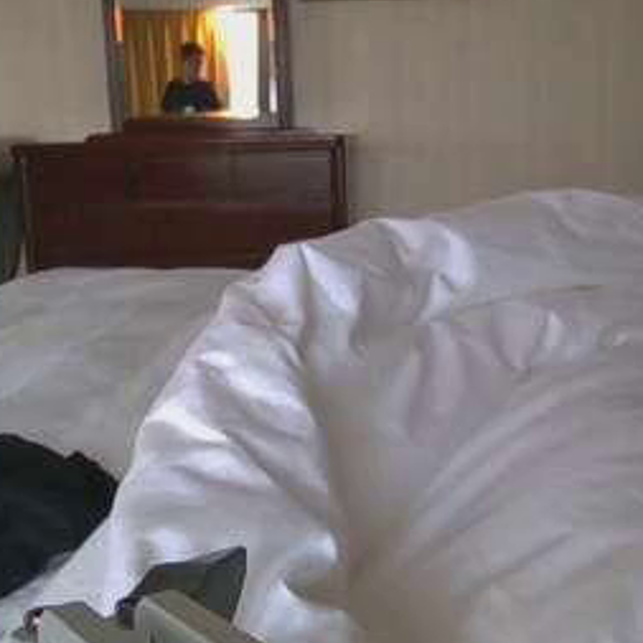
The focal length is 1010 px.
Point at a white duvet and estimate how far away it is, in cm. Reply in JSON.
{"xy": [435, 415], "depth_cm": 71.0}
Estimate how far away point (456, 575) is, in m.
0.578
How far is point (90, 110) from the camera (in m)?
3.850
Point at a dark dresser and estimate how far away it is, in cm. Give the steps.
Pixel: (169, 196)
Endpoints: (24, 198), (344, 194)
Span in the image = sqrt((344 - 24)**2 + (198 - 194)**2) = 320 px
Physical span ~ 111.7 cm
Depth = focal length * physical span / span in the image = 1010 * 111.7 / 320 = 352.6 cm
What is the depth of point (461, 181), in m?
3.901
